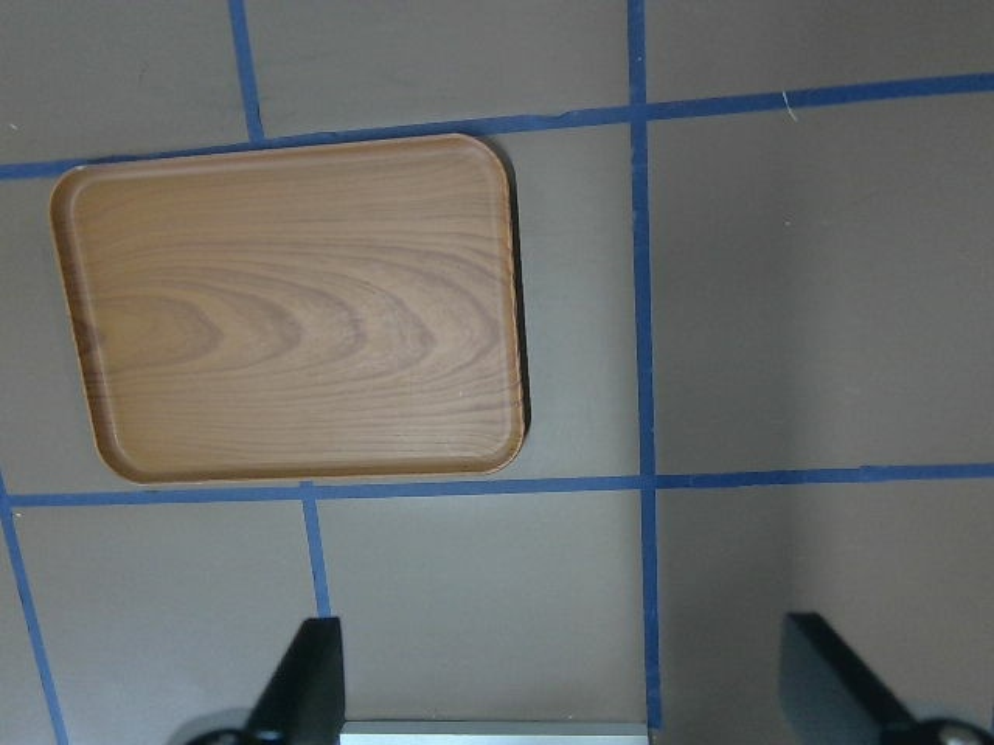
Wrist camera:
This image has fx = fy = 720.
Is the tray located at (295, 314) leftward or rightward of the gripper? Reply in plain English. For alignment with the tray, the direction of travel is left.
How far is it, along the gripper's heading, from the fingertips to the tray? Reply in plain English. For the fingertips to be even with the tray, the arm must advance 33.0 centimeters.
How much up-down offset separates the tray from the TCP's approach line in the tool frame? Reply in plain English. The gripper's vertical error to the tray, expressed in its own frame, is 6.1 centimeters up.
